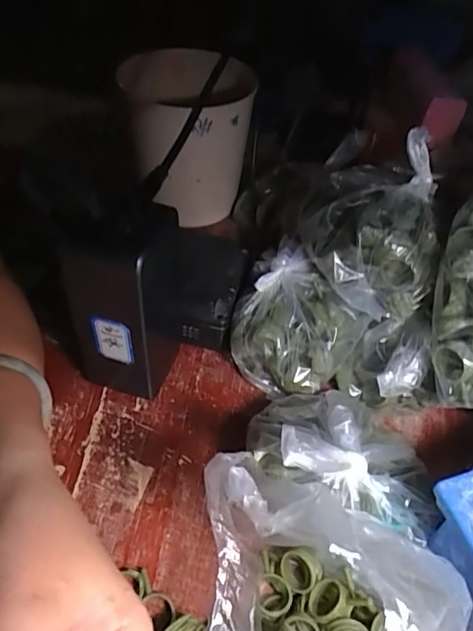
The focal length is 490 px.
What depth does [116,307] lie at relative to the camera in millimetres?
266

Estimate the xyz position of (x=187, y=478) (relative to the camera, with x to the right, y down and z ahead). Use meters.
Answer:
(-0.030, 0.101, 0.306)

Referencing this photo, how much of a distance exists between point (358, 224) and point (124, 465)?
206mm

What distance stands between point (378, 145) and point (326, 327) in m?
0.438

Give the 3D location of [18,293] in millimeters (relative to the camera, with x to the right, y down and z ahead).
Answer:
(-153, -15, 347)

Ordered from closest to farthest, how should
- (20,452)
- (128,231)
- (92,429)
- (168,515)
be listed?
(20,452)
(128,231)
(168,515)
(92,429)

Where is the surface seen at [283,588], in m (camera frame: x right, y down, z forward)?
(0.025, 0.143, 0.259)

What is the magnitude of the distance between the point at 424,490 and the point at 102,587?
0.576 ft

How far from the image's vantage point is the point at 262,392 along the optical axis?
350mm

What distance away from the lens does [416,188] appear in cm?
32.6

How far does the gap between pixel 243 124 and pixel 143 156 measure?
8.7 centimetres

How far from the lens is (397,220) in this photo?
0.981 ft

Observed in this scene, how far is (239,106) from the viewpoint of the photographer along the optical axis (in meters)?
0.383

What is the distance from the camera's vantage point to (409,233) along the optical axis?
0.980 ft

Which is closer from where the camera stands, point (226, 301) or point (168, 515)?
point (168, 515)

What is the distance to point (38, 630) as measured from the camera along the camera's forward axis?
0.160 meters

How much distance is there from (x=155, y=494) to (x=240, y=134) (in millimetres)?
291

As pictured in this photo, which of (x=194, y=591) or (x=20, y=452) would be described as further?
(x=194, y=591)

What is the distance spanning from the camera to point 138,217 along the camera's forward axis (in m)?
0.262

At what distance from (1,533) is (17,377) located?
0.365ft

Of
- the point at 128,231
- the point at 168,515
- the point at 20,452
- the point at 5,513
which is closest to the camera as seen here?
the point at 5,513

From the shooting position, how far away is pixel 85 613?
18.2 centimetres

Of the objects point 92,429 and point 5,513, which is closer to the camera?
point 5,513
